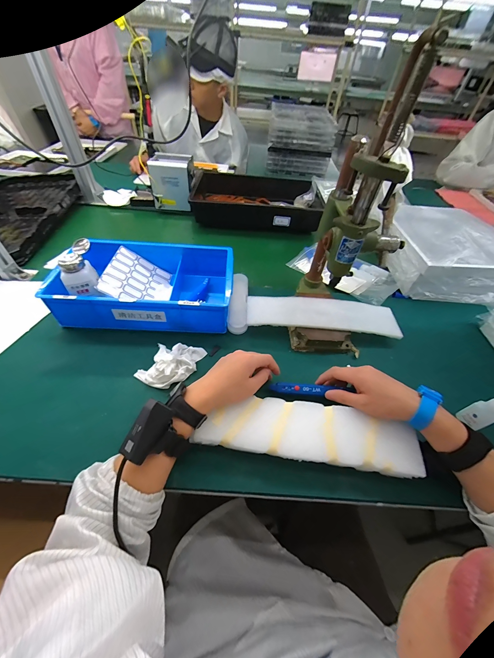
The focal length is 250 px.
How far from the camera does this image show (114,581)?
0.716 ft

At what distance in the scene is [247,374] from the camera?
393 millimetres

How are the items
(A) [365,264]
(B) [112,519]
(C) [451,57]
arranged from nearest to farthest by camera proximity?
(B) [112,519] → (A) [365,264] → (C) [451,57]

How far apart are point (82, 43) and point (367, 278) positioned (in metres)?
1.61

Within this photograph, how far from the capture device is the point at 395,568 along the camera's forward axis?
2.907 feet

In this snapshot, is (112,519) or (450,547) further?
(450,547)

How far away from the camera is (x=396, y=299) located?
61.4 centimetres

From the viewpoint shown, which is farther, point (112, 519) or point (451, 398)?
point (451, 398)

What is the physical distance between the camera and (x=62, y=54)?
115.5cm

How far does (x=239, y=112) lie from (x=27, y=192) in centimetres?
182.1

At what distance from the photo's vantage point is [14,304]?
0.53 m

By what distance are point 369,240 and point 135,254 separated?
486 mm

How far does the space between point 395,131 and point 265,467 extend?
1.557ft

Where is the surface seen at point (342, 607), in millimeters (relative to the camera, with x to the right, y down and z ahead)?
(153, 448, 404)

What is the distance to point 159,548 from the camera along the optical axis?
530 millimetres

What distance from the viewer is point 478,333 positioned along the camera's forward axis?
1.825ft

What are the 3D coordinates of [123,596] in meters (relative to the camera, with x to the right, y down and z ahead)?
(-0.102, 0.221, 0.206)

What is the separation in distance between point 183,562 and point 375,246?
25.26 inches

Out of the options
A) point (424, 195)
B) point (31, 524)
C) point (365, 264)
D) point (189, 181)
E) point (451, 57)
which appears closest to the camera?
point (31, 524)

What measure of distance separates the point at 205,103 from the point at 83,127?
0.79 metres

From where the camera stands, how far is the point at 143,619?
212 millimetres

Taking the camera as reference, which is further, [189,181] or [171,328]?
[189,181]

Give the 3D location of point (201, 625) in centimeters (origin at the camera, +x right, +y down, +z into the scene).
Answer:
(-6.9, 44.5, 37.5)
